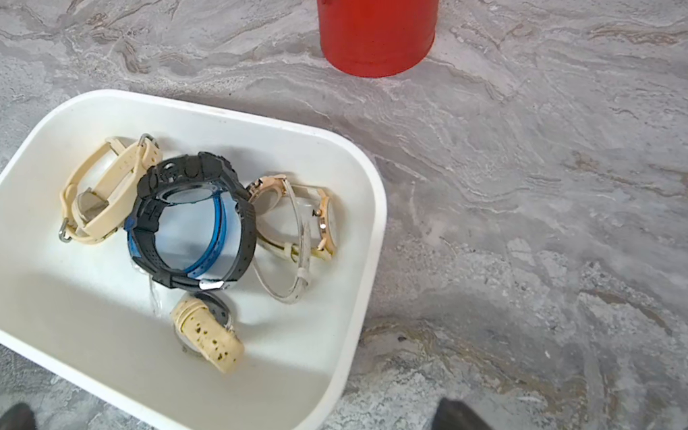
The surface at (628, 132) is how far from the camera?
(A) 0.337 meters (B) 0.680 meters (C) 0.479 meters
A

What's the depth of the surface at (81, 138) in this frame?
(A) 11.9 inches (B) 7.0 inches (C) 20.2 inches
A

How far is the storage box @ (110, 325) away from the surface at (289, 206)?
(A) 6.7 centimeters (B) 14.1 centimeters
B

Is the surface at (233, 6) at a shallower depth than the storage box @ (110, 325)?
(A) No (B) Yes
A

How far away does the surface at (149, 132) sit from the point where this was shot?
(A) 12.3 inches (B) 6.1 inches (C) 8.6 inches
A

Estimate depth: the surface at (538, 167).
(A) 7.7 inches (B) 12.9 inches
B

